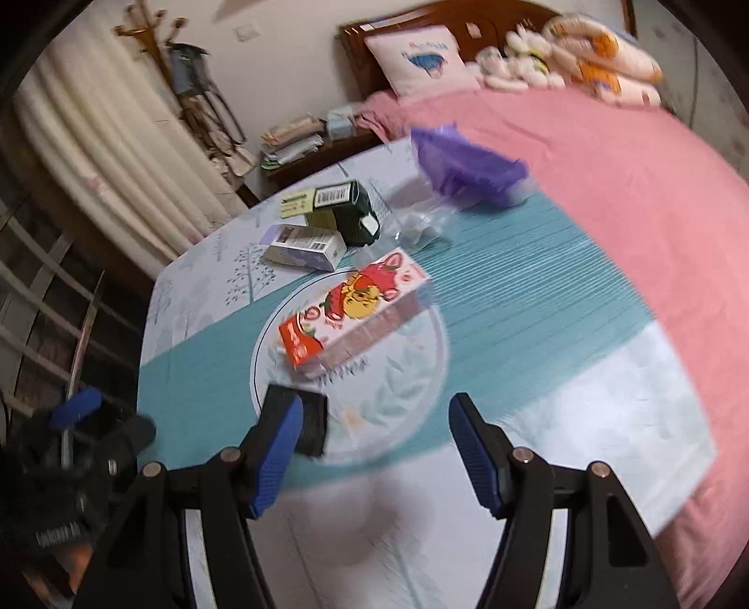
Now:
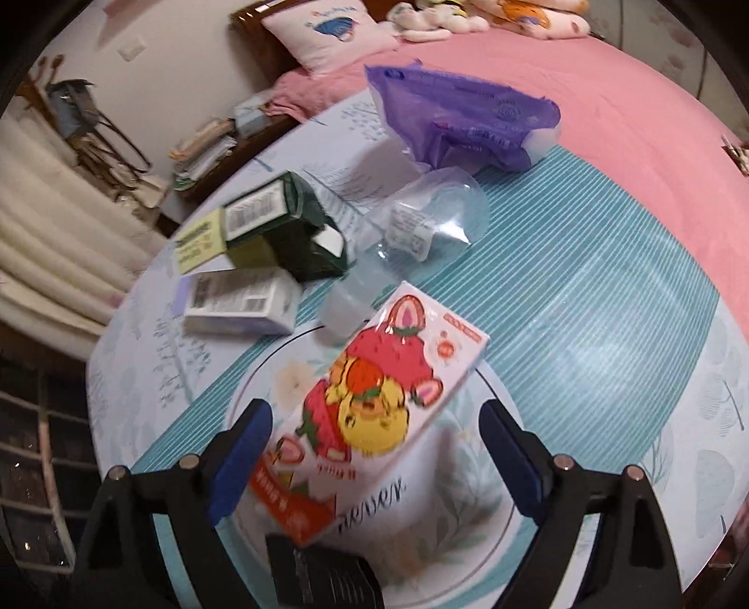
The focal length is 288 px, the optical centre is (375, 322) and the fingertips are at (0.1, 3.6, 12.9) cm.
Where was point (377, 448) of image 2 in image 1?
[357, 315]
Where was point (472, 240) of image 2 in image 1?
[454, 242]
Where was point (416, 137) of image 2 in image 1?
[437, 175]
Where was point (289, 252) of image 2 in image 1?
[345, 224]
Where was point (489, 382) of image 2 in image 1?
[435, 316]
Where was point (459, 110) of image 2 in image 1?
[463, 163]
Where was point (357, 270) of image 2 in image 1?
[379, 241]
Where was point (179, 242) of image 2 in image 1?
[284, 201]
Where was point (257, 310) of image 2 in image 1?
[319, 249]
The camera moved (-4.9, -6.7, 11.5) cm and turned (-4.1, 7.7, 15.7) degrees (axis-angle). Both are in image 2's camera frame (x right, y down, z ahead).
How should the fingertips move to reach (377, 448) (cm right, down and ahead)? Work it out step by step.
Match in image 1: (357, 315)
Lens distortion: small
Corrected for the turn = (357, 315) rotated by (4.1, -7.7, -15.7) degrees = (314, 305)
Parallax in y = 305 - 448 = -143 px
Pixels from centre = 305 - 322 = -17 px
Depth = (focal length * move down - pixels from centre * move ahead) / parallax = (288 * (-6.7) - (-17) * 11.5) / (-143) = (-1929.6 - (-195.5)) / (-143) = -1734.1 / (-143) = 12.1 cm
Right of the camera: about 0.1 cm
Down from the camera: about 5.7 cm
Offset = (right, down, depth) - fingertips = (0.1, 5.7, 12.1) - (0.1, 3.6, 12.9) = (0.0, 2.1, -0.8) cm
If I closed now, would that point be between the fingertips? maybe
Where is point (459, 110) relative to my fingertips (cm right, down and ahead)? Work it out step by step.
Match in image 1: (463, 163)
Lens distortion: too large to triangulate
Estimated depth: about 15.0 cm
Right of the camera: about 5.7 cm
Down from the camera: about -14.4 cm
Offset = (right, down, depth) - fingertips = (5.7, -14.4, 15.0) - (0.1, 3.6, 12.9) = (5.6, -18.0, 2.1) cm
If I closed now, would that point be between the fingertips? no
